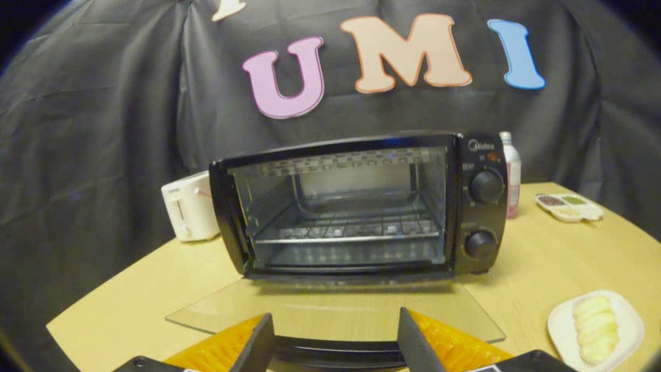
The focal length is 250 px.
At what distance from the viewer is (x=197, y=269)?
1.321ft

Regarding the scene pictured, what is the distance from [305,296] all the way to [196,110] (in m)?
0.906

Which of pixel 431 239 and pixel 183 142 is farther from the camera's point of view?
pixel 183 142

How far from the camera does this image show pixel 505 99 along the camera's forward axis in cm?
59.1

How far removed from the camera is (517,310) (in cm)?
19.4

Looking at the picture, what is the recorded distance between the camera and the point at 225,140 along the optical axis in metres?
0.862

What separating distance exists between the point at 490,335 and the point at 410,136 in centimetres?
24.7

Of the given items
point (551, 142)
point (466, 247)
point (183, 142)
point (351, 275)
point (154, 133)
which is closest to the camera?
point (466, 247)

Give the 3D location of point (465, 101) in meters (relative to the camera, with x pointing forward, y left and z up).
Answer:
(0.630, -0.382, 0.295)

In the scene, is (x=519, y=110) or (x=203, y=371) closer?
(x=203, y=371)

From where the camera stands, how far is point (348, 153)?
0.831 feet

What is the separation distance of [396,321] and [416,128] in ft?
2.005

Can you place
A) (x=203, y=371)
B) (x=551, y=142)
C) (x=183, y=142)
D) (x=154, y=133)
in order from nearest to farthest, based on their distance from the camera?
(x=203, y=371), (x=551, y=142), (x=154, y=133), (x=183, y=142)

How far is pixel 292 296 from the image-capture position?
297 mm

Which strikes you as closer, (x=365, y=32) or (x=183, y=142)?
(x=365, y=32)

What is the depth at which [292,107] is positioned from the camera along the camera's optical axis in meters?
0.766

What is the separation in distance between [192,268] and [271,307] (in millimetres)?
232

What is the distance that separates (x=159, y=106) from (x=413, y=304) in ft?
3.638

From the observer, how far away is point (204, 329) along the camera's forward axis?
0.791 ft

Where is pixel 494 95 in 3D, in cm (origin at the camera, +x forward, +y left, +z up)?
(59.8, -47.3, 32.9)

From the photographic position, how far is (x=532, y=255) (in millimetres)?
285

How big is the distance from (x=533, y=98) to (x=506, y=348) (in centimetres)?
79.9

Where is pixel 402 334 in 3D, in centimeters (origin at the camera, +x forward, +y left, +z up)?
(12.0, -4.2, -9.8)
